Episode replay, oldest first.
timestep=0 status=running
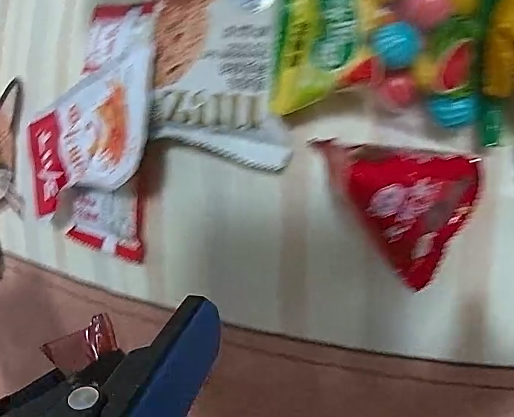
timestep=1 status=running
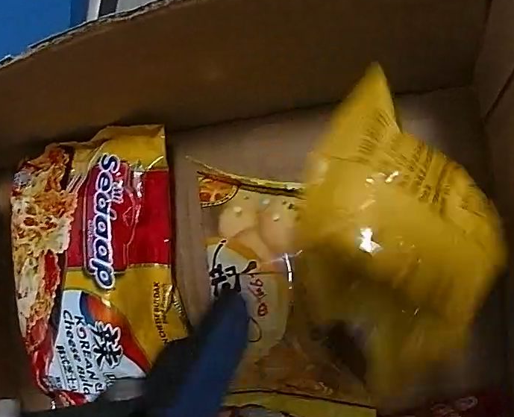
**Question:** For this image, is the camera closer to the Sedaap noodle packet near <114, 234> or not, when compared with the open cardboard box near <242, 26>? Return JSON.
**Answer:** {"result": false}

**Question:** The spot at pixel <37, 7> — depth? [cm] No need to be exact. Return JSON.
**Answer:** {"result_cm": 64}

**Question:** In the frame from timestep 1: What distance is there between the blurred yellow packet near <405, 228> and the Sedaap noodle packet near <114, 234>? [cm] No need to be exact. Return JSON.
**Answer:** {"result_cm": 15}

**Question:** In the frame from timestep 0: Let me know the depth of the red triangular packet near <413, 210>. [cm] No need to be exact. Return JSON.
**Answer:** {"result_cm": 15}

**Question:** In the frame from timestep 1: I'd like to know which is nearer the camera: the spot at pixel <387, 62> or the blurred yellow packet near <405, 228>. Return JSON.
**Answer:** {"result": "blurred yellow packet near <405, 228>"}

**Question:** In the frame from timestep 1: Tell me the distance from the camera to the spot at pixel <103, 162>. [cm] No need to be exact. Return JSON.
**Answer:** {"result_cm": 23}

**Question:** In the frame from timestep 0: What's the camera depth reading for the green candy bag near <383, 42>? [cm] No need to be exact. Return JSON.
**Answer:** {"result_cm": 15}

